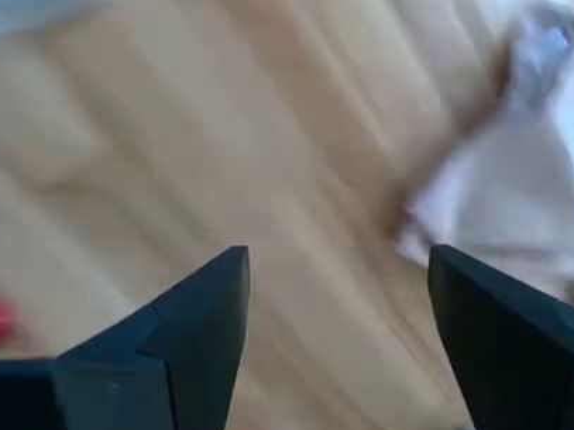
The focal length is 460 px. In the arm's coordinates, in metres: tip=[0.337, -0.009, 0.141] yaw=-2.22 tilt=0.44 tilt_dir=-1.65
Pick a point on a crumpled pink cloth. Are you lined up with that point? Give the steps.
Crumpled pink cloth: pixel (535, 185)
Spot straight below the gripper: (207, 185)
Error right in the image ≈ 0.266 m
Error up in the image ≈ -0.011 m
Image right, in the arm's axes = (cos(yaw), sin(yaw)) = (cos(-2.22), sin(-2.22)) = (-0.605, -0.797)
Image up, in the arm's axes = (-sin(yaw), cos(yaw)) = (0.797, -0.605)
Move = error right * image right + error up * image up = 0.266 * (-0.605, -0.797) + (-0.011) * (0.797, -0.605) = (-0.170, -0.205) m
New position = tip + move = (0.337, -0.009) + (-0.170, -0.205) = (0.167, -0.214) m
Length of the move = sqrt((-0.170)^2 + (-0.205)^2) = 0.266 m
Lined up (within 0.02 m)? 0.266 >= 0.02, so no
